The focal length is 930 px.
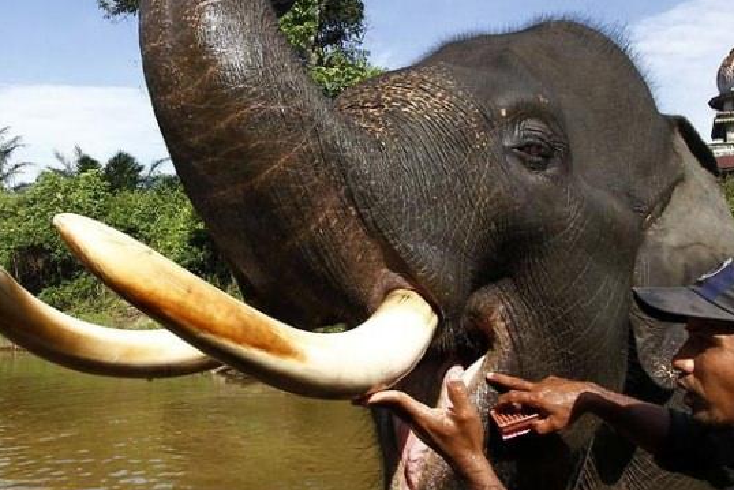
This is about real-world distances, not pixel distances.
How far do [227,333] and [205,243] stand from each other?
15913 mm

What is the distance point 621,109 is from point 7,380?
37.7 feet

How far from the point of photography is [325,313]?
185 cm

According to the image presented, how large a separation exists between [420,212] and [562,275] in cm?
45

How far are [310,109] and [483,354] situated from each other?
28.4 inches

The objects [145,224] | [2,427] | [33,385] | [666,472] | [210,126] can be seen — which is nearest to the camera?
[210,126]

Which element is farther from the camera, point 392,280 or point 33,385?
point 33,385

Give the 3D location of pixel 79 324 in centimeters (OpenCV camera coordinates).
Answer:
(-50, 14, 160)

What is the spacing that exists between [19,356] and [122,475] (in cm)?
1056

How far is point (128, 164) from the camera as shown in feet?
74.9

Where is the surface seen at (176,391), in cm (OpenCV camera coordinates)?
(-238, 182, 1153)

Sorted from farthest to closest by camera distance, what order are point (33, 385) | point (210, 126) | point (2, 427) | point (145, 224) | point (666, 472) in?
point (145, 224)
point (33, 385)
point (2, 427)
point (666, 472)
point (210, 126)

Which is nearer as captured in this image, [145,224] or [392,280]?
[392,280]

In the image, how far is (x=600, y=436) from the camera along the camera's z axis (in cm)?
246

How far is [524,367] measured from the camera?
2131mm

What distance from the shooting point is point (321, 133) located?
70.8 inches

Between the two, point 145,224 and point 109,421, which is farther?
point 145,224

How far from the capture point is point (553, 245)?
2204 mm

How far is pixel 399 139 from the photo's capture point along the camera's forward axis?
201 centimetres

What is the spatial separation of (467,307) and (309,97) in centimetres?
61

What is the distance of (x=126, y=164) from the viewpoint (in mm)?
22796

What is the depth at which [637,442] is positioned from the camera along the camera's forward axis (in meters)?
1.91

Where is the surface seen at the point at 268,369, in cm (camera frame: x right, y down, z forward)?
(-15, 19, 144)
